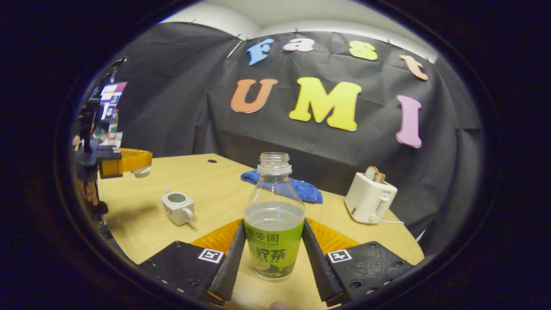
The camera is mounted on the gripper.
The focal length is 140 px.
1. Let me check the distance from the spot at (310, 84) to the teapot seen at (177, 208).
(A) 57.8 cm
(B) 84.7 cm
B
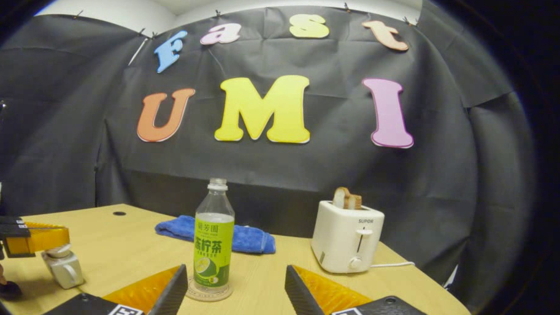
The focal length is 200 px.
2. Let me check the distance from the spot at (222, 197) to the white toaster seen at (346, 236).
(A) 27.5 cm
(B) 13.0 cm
A
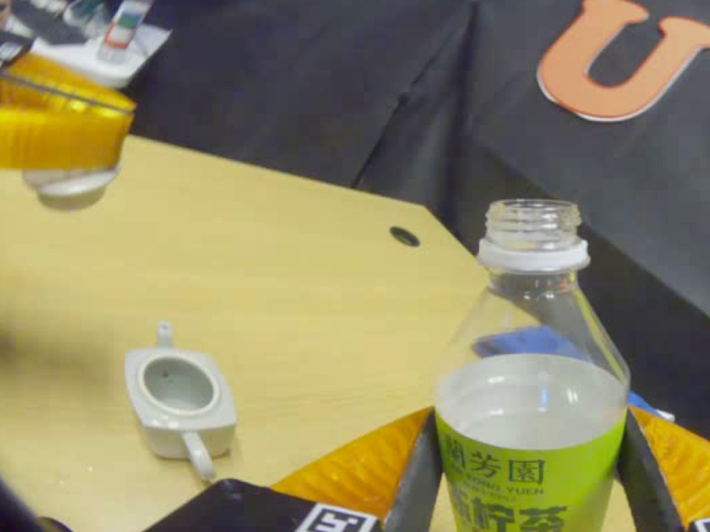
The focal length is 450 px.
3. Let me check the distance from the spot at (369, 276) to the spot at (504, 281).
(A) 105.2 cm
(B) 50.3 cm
B
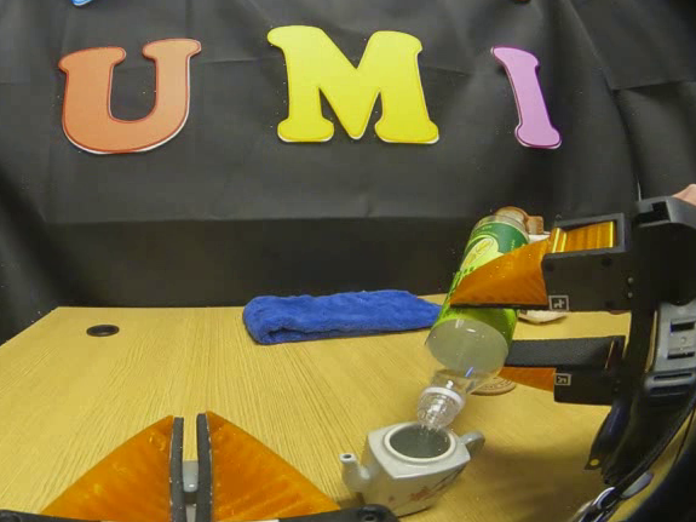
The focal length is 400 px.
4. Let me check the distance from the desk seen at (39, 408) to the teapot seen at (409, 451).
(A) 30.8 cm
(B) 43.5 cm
A
